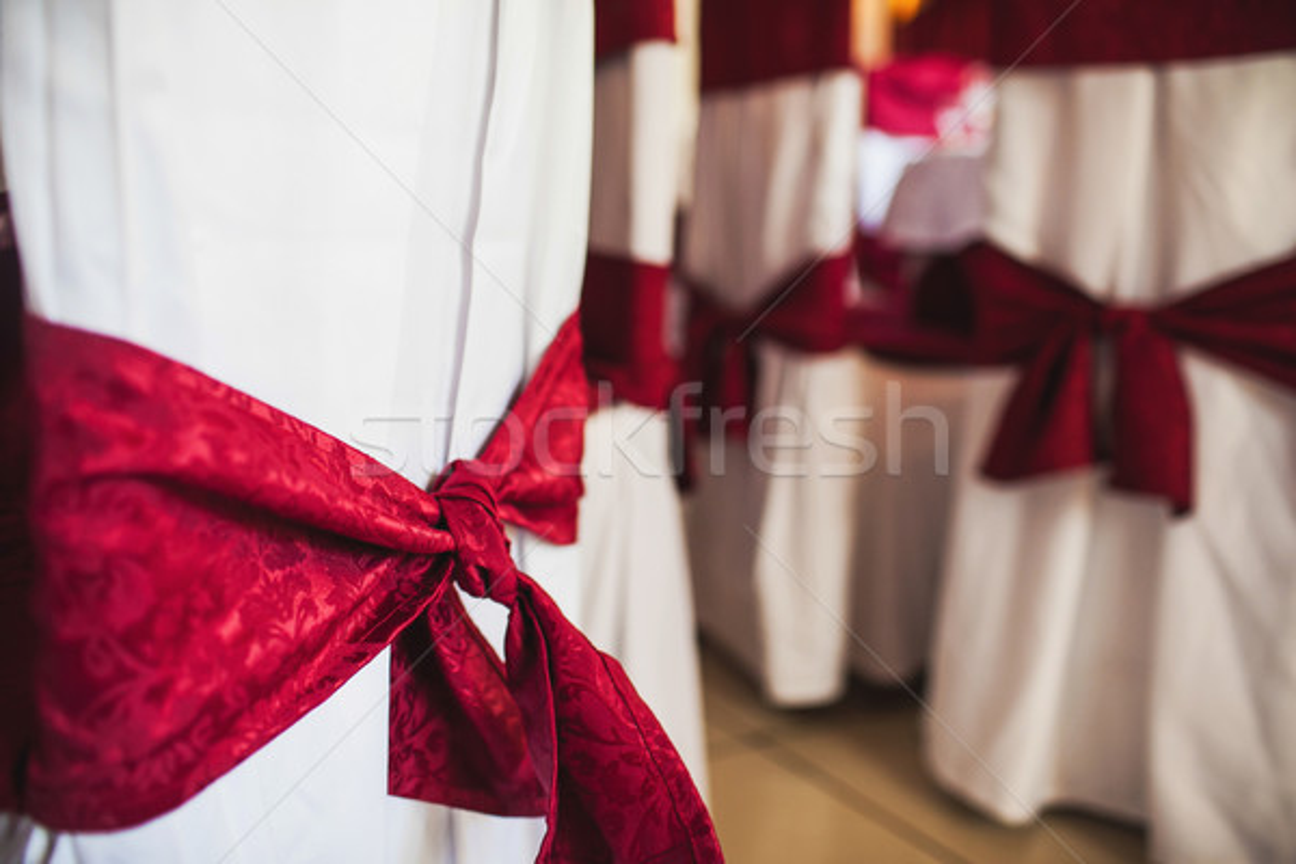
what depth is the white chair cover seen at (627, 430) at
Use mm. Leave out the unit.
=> 1110
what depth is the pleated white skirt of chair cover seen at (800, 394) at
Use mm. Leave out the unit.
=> 1505
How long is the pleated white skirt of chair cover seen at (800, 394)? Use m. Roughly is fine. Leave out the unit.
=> 0.85
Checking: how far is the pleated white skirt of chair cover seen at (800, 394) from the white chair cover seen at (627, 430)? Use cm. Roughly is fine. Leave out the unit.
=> 46
